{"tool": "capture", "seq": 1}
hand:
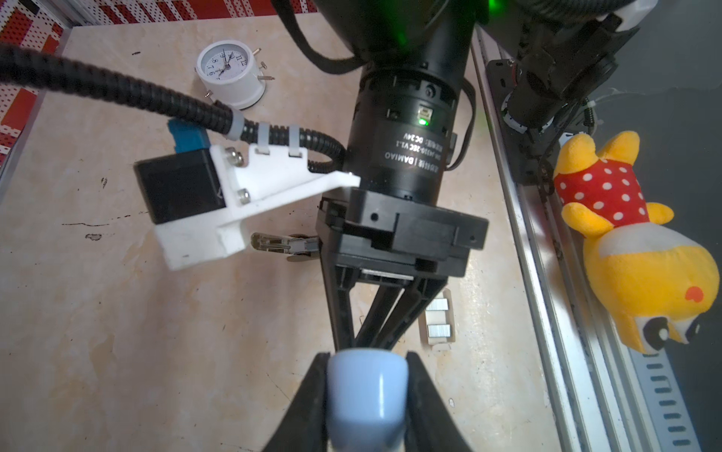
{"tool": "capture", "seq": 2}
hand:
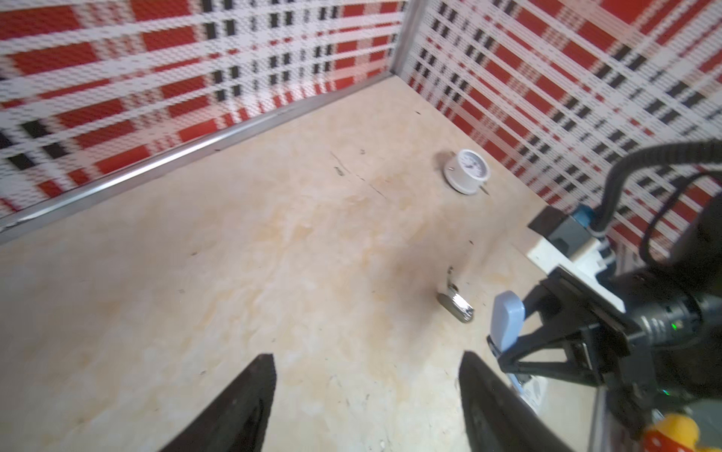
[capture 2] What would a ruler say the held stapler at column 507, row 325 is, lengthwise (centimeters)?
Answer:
5.9 centimeters
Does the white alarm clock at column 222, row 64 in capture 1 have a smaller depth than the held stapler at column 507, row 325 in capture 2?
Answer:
no
